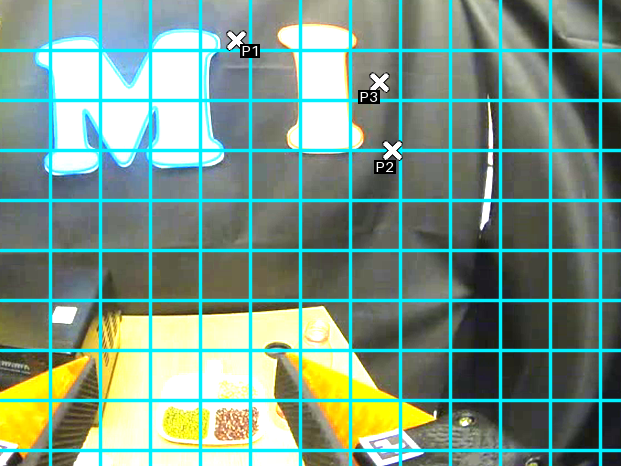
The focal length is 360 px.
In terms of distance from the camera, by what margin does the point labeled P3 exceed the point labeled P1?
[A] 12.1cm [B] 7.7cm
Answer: [A]
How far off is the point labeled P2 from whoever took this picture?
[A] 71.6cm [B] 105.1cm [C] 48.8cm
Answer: [A]
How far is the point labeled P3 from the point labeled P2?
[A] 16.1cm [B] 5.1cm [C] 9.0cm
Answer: [A]
